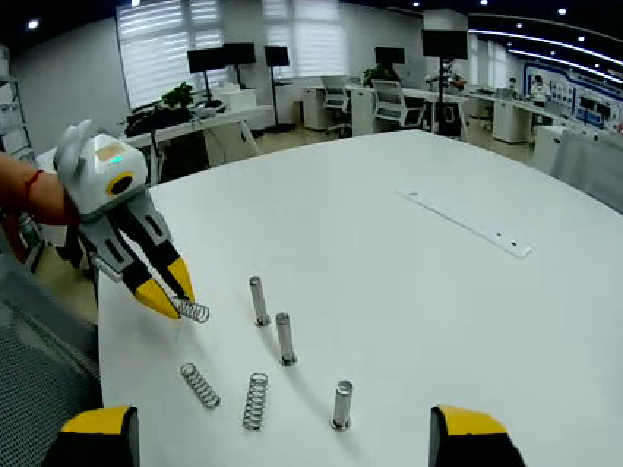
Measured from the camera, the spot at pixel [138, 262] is 0.257 m away.
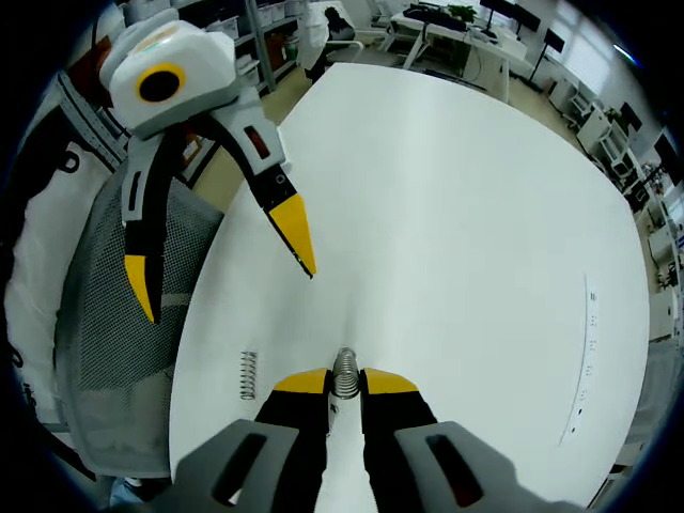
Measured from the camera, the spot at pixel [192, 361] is 0.203 m away.
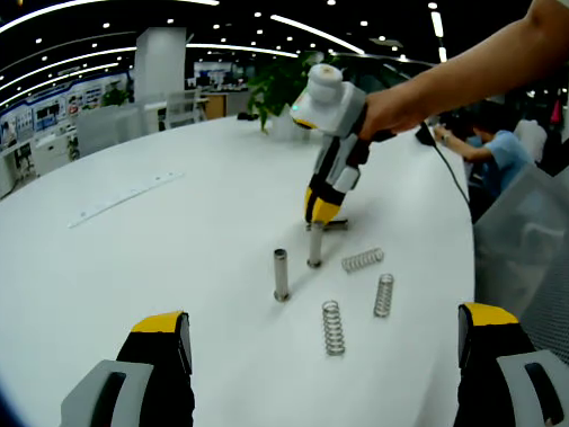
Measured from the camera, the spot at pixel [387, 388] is 0.140 m away.
